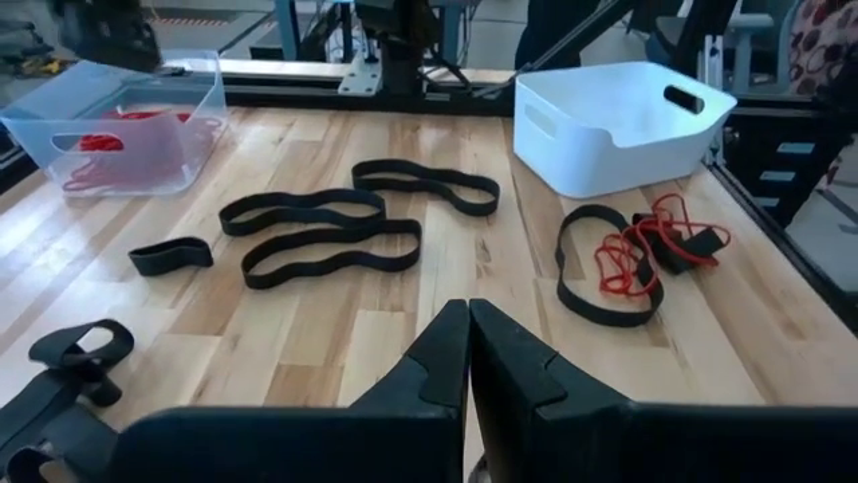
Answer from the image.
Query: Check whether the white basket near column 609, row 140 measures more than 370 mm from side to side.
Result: no
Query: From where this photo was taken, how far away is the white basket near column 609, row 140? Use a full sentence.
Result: The estimated depth of the white basket near column 609, row 140 from the camera is 0.384 m.
